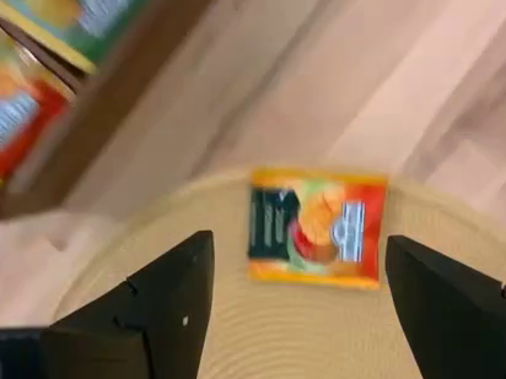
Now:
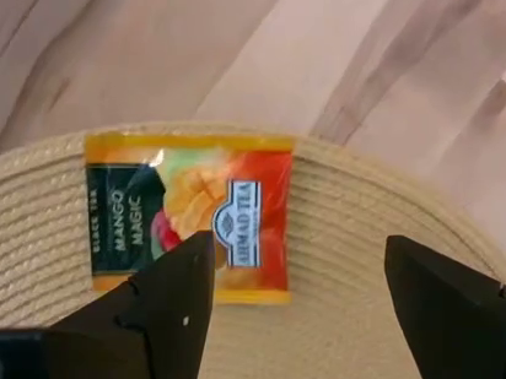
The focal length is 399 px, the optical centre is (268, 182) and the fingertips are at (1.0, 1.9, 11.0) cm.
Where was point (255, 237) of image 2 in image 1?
[359, 241]
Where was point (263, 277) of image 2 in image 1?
[361, 270]
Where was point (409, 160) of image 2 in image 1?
[470, 195]
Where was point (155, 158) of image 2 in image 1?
[295, 185]
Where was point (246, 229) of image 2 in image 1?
[353, 236]
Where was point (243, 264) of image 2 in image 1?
[349, 259]
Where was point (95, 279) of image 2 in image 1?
[250, 263]
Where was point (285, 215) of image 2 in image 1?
[380, 228]
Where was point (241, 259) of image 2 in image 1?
[348, 256]
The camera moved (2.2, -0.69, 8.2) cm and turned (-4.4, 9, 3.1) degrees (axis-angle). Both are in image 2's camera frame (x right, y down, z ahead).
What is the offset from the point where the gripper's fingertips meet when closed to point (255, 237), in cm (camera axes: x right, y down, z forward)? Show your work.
Same point in image 1: (359, 241)
Lens distortion: small
With the camera's turn undone = (359, 241) rotated by (4.4, -9, -3.1) degrees = (297, 206)
Disparity in x = 297 - 255 = 42 px
Pixels from centre = 297 - 268 = 29 px
Depth = (focal length * move right - pixels from centre * move ahead) / disparity = (399 * 2.2 - 29 * 8.2) / 42 = (877.8 - 237.8) / 42 = 640 / 42 = 15.2 cm
Right of the camera = (x - centre x) * depth / focal length = (255 - 268) * 15.2 / 399 = -0.5 cm
Down from the camera = (y - centre y) * depth / focal length = (237 - 182) * 15.2 / 399 = 2.1 cm
Offset = (right, down, depth) - fingertips = (-0.5, 2.1, 15.2) - (1.0, 1.9, 11.0) = (-1.5, 0.2, 4.2) cm
Between the fingers? no
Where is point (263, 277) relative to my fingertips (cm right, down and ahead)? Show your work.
Same point in image 1: (361, 270)
Lens distortion: small
With the camera's turn undone = (361, 270) rotated by (4.4, -9, -3.1) degrees = (300, 233)
Disparity in y = 233 - 277 = -44 px
Pixels from centre = 233 - 182 = 51 px
Depth = (focal length * move down - pixels from centre * move ahead) / disparity = (399 * (-0.69) - 51 * 8.2) / (-44) = (-275.31 - 418.2) / (-44) = -693.51 / (-44) = 15.8 cm
Right of the camera = (x - centre x) * depth / focal length = (263 - 268) * 15.8 / 399 = -0.2 cm
Down from the camera = (y - centre y) * depth / focal length = (277 - 182) * 15.8 / 399 = 3.8 cm
Offset = (right, down, depth) - fingertips = (-0.2, 3.8, 15.8) - (1.0, 1.9, 11.0) = (-1.2, 1.9, 4.8) cm
Between the fingers? no
